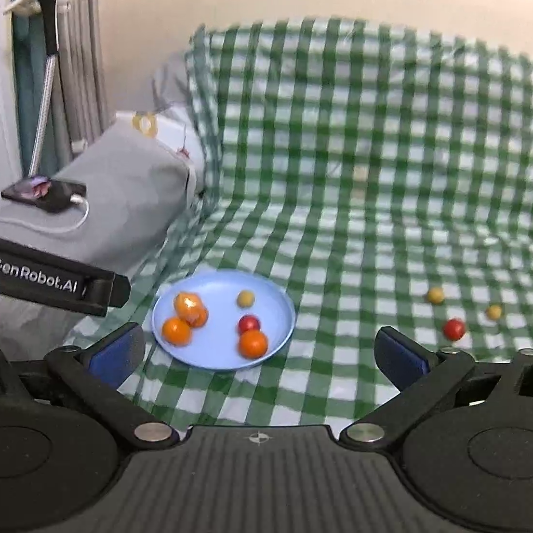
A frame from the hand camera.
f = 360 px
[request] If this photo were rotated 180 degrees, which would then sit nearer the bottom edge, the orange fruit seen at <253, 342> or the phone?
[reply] the phone
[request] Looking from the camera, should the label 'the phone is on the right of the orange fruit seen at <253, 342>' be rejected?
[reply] yes
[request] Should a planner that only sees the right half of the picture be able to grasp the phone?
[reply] no
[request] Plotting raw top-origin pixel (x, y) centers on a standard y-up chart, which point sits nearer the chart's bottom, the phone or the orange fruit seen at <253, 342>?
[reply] the phone
